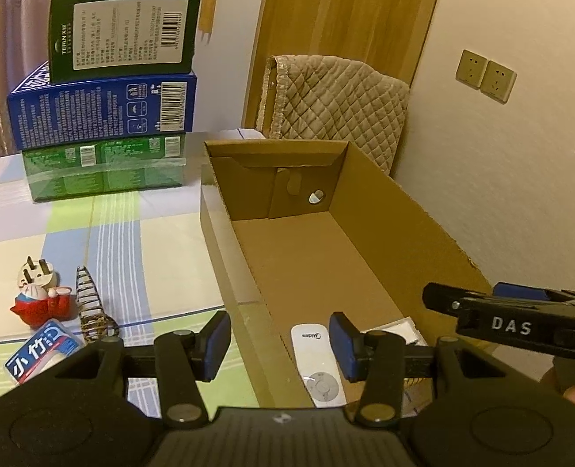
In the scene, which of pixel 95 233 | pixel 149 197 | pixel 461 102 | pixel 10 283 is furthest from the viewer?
pixel 461 102

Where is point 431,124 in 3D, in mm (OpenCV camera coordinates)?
(411, -311, 844)

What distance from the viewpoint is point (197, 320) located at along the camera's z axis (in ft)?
1.120

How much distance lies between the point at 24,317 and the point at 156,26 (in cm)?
37.9

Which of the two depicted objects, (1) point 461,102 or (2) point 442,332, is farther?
(1) point 461,102

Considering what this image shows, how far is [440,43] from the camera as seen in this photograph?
73.7 cm

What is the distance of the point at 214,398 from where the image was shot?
0.277 m

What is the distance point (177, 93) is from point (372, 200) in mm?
306

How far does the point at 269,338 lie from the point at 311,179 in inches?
12.19

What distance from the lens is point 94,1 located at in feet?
0.917

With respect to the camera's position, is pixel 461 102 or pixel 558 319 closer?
pixel 558 319

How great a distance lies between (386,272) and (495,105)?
22.88 inches

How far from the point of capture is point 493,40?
0.597 m

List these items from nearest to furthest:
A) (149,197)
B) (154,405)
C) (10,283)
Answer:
(154,405), (10,283), (149,197)

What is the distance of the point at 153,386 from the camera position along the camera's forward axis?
0.270 metres

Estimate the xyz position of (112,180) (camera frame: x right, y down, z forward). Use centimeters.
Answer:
(-26.8, -8.3, 45.4)

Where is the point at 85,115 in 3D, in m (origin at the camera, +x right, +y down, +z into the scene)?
(-0.278, -0.164, 0.373)

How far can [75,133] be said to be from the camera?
0.382m

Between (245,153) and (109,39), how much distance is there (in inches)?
9.57

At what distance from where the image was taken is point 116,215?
439 mm

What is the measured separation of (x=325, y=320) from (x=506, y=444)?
335 mm

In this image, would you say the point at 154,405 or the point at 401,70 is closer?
the point at 154,405

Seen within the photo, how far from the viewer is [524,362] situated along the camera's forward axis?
0.662 metres
